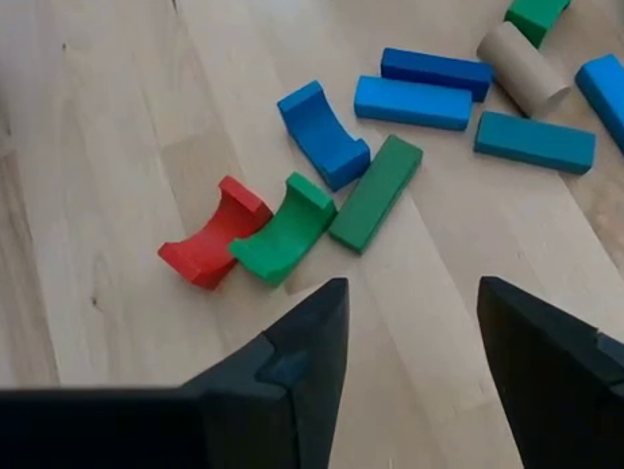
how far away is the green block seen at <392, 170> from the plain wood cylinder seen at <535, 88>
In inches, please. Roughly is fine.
~4in
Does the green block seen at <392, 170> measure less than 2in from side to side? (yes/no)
yes
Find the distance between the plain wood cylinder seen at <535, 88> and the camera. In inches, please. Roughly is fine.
~11in
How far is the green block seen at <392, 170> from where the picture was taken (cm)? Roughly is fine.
~27cm
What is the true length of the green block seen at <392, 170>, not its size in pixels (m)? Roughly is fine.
~0.08m
